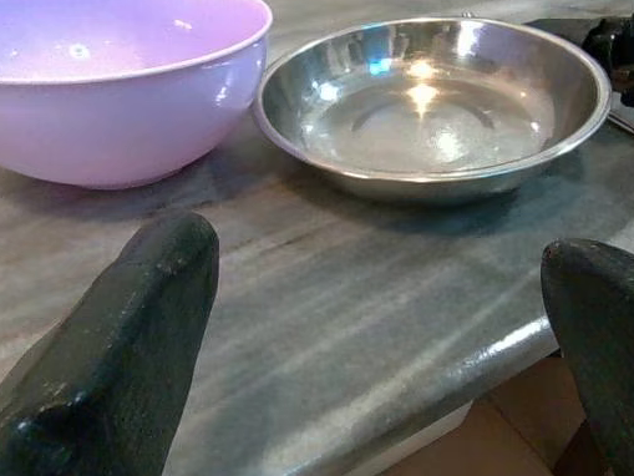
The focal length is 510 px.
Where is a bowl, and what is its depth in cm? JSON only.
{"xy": [436, 111], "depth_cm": 27.7}
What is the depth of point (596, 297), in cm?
8.1
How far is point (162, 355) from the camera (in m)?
0.07
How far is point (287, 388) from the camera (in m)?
0.14
